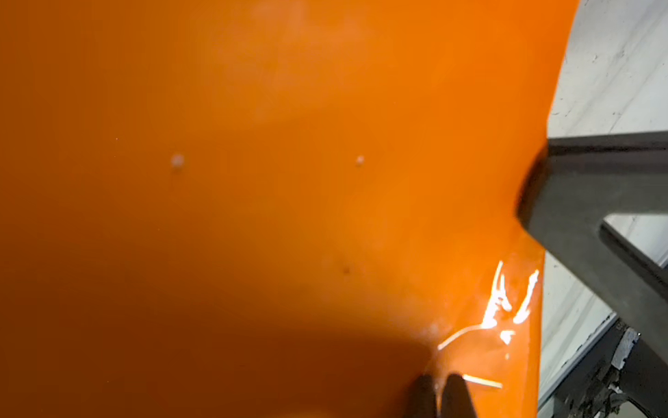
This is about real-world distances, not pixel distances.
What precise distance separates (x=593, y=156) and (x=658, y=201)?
0.015 metres

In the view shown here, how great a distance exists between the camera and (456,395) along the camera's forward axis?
85 mm

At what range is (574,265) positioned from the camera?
9.0cm

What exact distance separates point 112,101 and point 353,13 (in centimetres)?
2.5

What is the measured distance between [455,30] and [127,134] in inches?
1.54

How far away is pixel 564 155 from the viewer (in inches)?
3.30

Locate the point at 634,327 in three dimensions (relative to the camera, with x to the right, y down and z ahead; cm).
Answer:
(6.4, 2.4, 9.1)

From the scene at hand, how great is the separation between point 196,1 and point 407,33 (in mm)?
23

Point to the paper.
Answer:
(152, 55)

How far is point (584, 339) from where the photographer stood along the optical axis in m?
0.346

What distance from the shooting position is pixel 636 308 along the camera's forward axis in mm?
89

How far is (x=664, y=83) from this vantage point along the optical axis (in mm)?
269

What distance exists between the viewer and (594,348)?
0.364 m

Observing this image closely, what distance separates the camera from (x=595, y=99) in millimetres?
230

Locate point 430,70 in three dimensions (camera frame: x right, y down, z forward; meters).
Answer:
(0.013, -0.017, 0.059)
